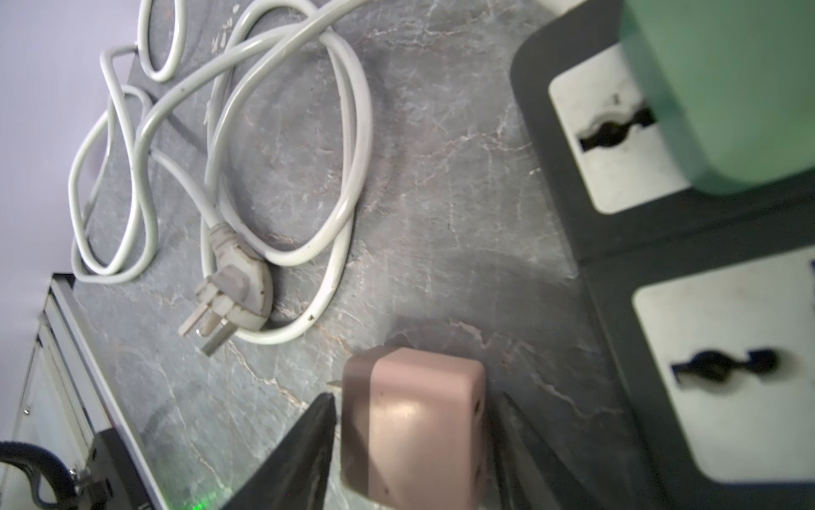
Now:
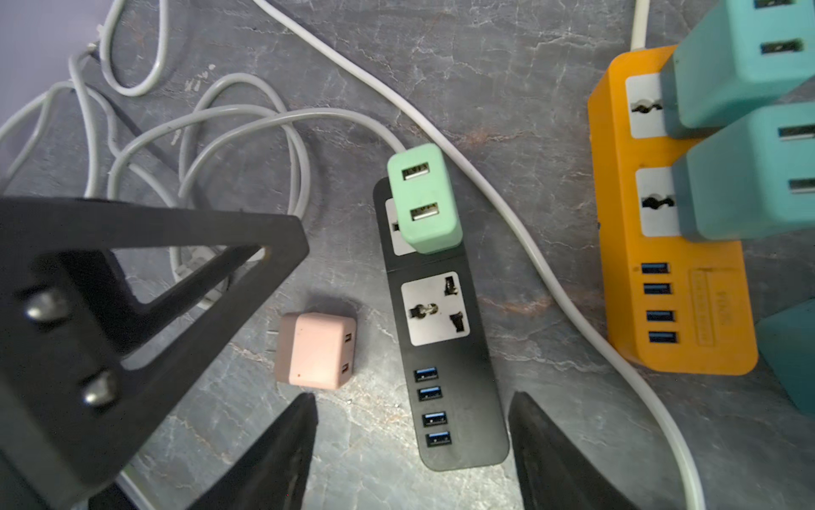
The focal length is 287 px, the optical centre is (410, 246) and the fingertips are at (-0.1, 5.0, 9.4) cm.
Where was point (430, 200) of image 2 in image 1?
out of view
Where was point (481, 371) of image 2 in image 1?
out of view
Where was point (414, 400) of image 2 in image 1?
out of view
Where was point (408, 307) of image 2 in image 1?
[665, 353]
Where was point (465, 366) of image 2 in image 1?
out of view
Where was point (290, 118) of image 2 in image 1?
[327, 16]
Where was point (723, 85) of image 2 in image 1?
out of view
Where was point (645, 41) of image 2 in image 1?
out of view
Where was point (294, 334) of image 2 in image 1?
[370, 404]
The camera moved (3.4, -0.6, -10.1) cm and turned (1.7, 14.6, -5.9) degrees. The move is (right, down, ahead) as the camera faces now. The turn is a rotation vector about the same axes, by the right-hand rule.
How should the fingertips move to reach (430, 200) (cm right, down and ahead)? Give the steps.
Match in image 1: out of view, so can't triangulate
Depth ≈ 12.6 cm
Right of the camera = (x − centre x) × depth ÷ focal length = (430 − 410) × 12.6 ÷ 287 = 0.9 cm
Down from the camera = (y − centre y) × depth ÷ focal length = (200 − 246) × 12.6 ÷ 287 = -2.0 cm
From the fingertips = (right, down, depth) − fingertips = (0.9, -2.0, 12.6) − (-0.1, 5.0, 9.4) = (1.0, -7.0, 3.2) cm
Between the fingers? no
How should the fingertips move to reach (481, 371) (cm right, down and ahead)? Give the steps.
Match in image 1: out of view, so can't triangulate
Depth ≈ 15.5 cm
Right of the camera ≈ 3.8 cm
Down from the camera ≈ 6.3 cm
From the fingertips = (right, down, depth) − fingertips = (3.8, 6.3, 15.5) − (-0.1, 5.0, 9.4) = (3.9, 1.3, 6.1) cm
Between the fingers? no
